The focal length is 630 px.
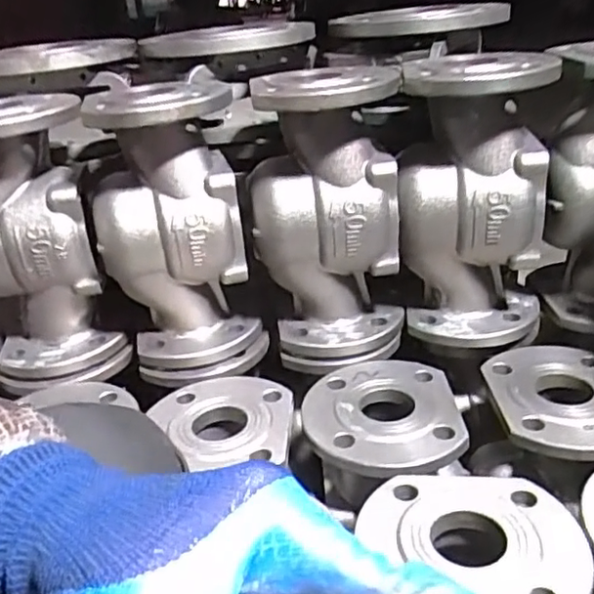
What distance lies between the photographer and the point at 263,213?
0.623 m

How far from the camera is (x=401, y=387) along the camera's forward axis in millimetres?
617

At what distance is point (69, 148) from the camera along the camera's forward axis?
2.424 feet

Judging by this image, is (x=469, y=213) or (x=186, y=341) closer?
(x=469, y=213)

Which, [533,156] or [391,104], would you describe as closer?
[533,156]

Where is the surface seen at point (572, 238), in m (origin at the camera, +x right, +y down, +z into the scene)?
(0.274, -0.058, 0.630)

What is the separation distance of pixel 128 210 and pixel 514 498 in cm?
42.9

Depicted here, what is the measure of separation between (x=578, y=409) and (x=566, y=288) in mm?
195

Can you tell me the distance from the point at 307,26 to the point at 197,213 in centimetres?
27.9

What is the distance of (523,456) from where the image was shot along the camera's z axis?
624 mm

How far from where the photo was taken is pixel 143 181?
63.1 cm

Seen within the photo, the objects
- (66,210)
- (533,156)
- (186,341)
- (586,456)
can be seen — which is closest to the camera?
(586,456)

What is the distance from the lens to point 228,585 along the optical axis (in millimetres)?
182

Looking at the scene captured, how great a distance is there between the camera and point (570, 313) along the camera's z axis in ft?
2.182

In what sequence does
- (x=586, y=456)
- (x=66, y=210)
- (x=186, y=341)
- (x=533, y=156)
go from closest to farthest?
(x=586, y=456)
(x=533, y=156)
(x=66, y=210)
(x=186, y=341)

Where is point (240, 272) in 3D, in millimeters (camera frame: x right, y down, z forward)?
(-58, -26, 654)

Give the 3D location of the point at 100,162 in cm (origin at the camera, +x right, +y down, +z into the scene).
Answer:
(-22.9, -15.6, 73.7)

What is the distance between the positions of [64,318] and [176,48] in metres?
0.322

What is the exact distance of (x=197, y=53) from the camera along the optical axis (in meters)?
0.673

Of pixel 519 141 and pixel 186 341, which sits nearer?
pixel 519 141

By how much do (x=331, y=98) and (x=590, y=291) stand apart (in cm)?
34.9

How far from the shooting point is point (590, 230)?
0.628 m

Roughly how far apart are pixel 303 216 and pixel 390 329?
0.165 m
